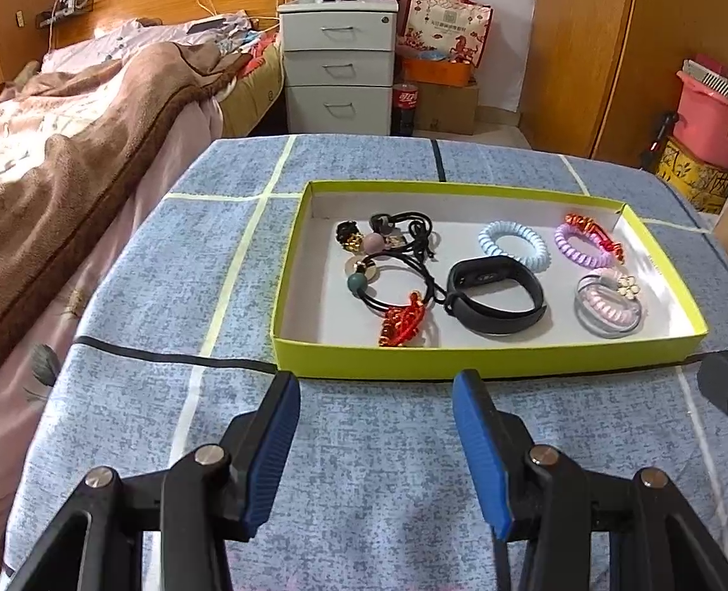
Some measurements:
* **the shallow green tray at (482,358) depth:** 186 millimetres
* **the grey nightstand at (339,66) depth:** 1154 millimetres
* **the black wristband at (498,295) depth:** 247 millimetres
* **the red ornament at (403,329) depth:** 208 millimetres
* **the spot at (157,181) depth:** 568 millimetres
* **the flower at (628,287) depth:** 225 millimetres
